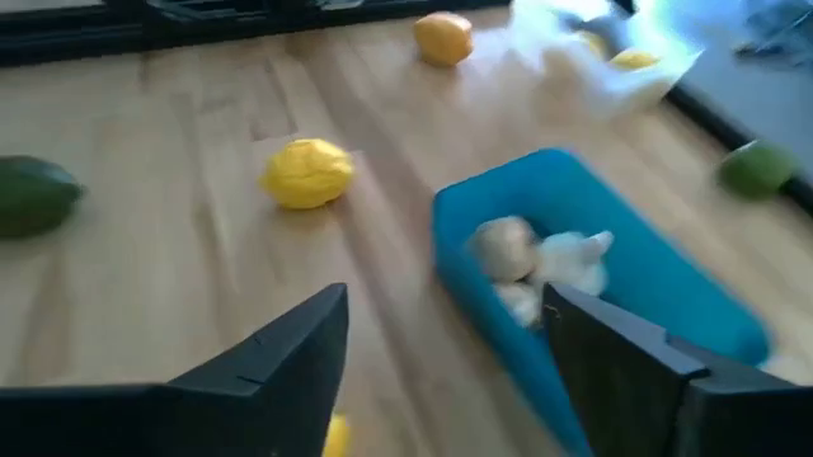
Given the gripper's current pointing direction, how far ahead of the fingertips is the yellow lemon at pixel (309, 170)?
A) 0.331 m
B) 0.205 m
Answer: B
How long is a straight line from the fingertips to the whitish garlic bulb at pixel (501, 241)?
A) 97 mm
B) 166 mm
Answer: B
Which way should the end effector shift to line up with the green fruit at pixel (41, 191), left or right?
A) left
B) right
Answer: A
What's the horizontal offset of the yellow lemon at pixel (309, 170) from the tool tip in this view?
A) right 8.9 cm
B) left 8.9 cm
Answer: B
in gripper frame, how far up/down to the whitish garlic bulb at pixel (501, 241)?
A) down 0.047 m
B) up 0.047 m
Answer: A
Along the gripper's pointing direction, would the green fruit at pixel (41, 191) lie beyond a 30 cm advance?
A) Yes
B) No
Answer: B
